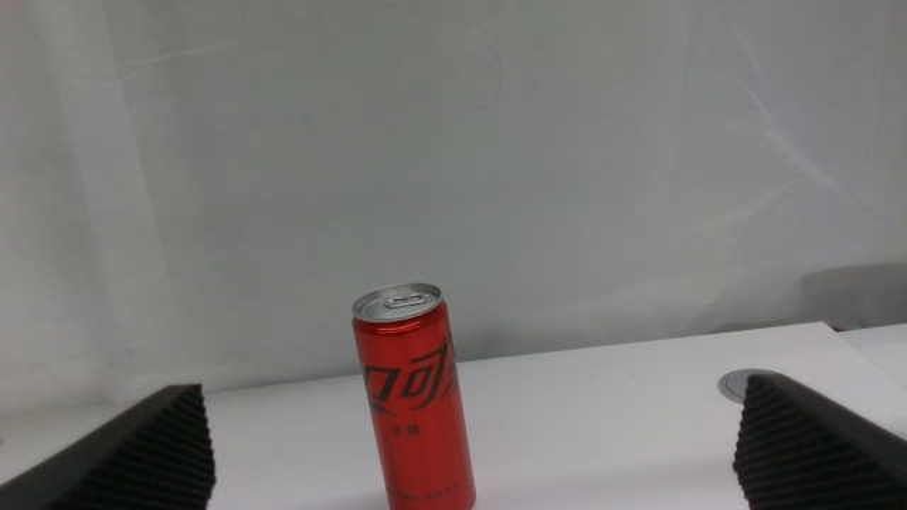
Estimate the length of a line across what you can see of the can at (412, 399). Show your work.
Physical size ≈ 5.3 cm
Endpoints: (370, 406), (460, 393)
Apparent size = √((460 − 370)² + (406 − 393)²) = 91 px
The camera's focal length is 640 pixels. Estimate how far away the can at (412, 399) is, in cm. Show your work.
Distance from the camera = focal length × physical size / apparent size = 640 × 5.3 / 91 = 37.3 cm
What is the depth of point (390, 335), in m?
0.349
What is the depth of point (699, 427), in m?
0.462
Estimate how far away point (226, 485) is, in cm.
47.6
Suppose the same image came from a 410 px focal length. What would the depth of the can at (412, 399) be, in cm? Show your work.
Distance from the camera = focal length × physical size / apparent size = 410 × 5.3 / 91 = 23.9 cm
